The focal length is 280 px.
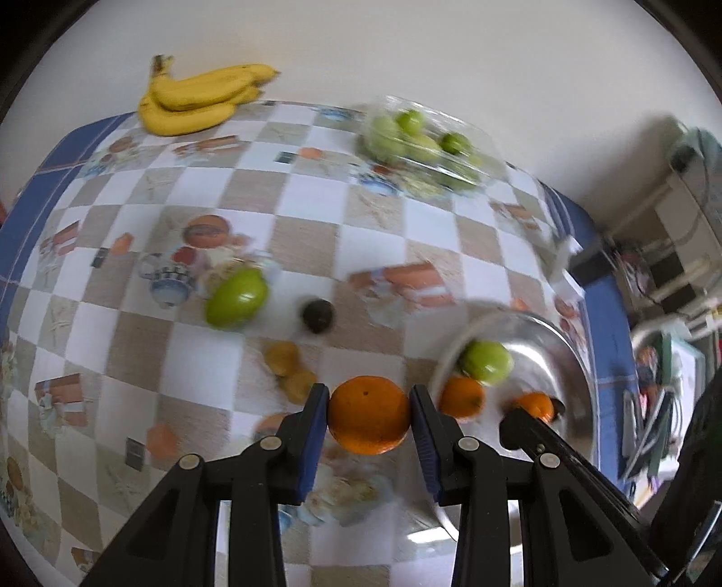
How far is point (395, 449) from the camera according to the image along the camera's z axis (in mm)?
202

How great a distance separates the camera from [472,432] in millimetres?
220

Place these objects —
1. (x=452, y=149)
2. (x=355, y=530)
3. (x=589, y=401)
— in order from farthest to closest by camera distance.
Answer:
1. (x=452, y=149)
2. (x=589, y=401)
3. (x=355, y=530)

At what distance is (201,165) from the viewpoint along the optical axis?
0.824ft

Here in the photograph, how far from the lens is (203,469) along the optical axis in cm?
6.2

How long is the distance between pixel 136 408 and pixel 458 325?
29.9 centimetres

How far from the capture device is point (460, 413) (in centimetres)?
19.7

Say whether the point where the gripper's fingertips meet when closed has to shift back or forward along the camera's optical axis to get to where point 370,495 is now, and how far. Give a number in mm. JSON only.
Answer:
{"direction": "forward", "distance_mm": 53}

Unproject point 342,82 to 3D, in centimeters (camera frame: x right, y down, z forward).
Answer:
(-3.6, -36.2, 31.2)

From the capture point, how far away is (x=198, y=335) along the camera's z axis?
19.5 centimetres

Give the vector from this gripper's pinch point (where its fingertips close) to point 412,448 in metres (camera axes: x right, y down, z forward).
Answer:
(0.038, 0.071, 0.075)

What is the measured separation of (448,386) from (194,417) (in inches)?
7.86

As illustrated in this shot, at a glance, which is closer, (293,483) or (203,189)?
(293,483)

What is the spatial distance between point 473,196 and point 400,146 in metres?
0.125

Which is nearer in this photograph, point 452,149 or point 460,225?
point 460,225

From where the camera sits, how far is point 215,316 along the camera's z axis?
182 millimetres

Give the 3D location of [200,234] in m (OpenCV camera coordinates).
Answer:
(-0.159, -0.080, 0.224)

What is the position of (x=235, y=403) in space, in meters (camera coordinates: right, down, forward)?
(-0.098, 0.065, 0.186)

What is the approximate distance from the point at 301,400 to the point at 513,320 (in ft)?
0.658

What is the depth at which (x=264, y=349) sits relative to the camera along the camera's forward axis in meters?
0.206

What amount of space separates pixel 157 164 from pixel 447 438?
16.06 inches

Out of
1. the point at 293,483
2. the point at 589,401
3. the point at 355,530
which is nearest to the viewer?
the point at 293,483

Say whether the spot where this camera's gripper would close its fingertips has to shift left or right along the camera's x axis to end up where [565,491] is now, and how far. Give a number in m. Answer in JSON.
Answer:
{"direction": "right", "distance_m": 0.055}

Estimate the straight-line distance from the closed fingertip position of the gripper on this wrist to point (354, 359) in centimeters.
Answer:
9.1

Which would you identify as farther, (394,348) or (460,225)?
(460,225)

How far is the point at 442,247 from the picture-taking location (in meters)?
0.285

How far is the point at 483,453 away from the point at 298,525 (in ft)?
0.561
